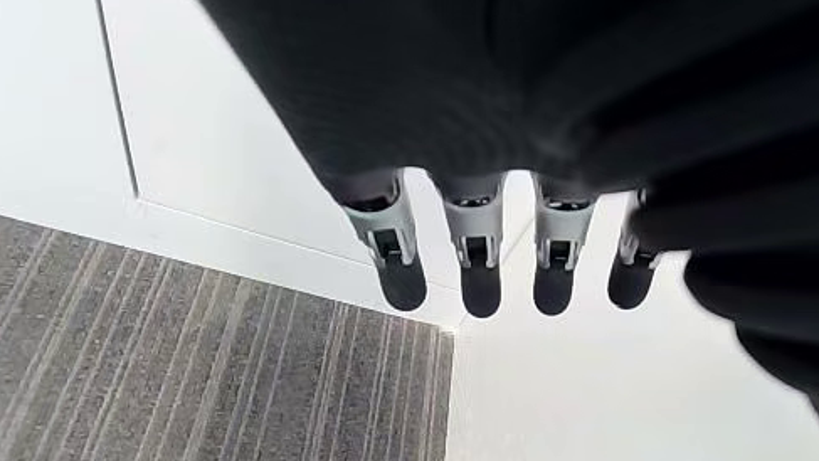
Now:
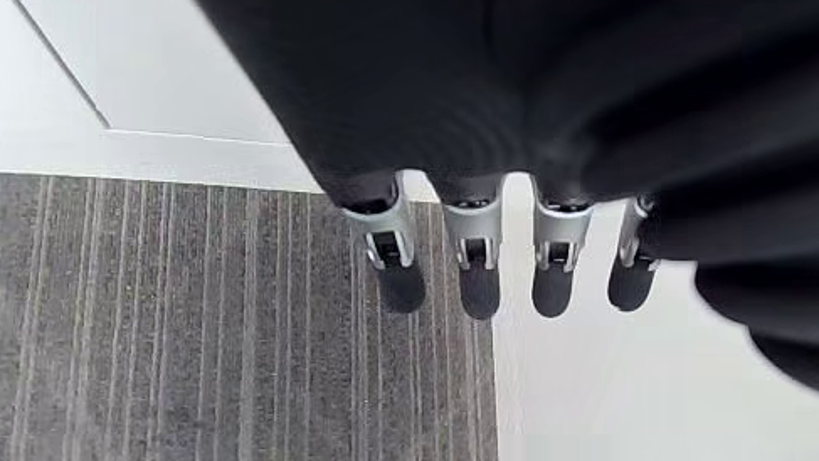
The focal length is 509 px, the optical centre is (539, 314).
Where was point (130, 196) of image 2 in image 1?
[127, 262]
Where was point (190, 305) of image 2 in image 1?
[155, 368]
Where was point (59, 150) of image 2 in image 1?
[83, 208]
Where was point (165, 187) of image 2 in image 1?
[164, 261]
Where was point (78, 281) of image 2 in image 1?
[47, 326]
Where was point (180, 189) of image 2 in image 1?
[178, 265]
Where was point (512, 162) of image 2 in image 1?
on the gripper
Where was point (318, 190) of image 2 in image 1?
[307, 288]
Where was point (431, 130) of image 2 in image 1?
on the gripper
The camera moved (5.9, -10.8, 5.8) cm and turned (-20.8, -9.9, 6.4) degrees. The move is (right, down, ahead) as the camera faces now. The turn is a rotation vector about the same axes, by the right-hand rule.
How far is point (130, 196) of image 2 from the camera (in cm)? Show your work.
Match in image 1: (127, 262)
Lens distortion: small
With the camera's turn undone = (127, 262) rotated by (20.8, 9.9, -6.4) degrees = (216, 121)
Disparity in x = 216 - 130 = 86 px
Pixels from centre = 216 - 539 = -323 px
Depth = (focal length * move right - pixels from centre * move ahead) / disparity = (509 * 5.9 - (-323) * 5.8) / 86 = (3003.1 - (-1873.4)) / 86 = 4876.5 / 86 = 56.7 cm
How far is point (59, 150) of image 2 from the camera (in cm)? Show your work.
Match in image 1: (83, 208)
Lens distortion: small
With the camera's turn undone = (83, 208) rotated by (20.8, 9.9, -6.4) degrees = (159, 71)
Disparity in x = 159 - 59 = 100 px
Pixels from centre = 159 - 539 = -380 px
Depth = (focal length * move right - pixels from centre * move ahead) / disparity = (509 * 5.9 - (-380) * 5.8) / 100 = (3003.1 - (-2204)) / 100 = 5207.1 / 100 = 52.1 cm
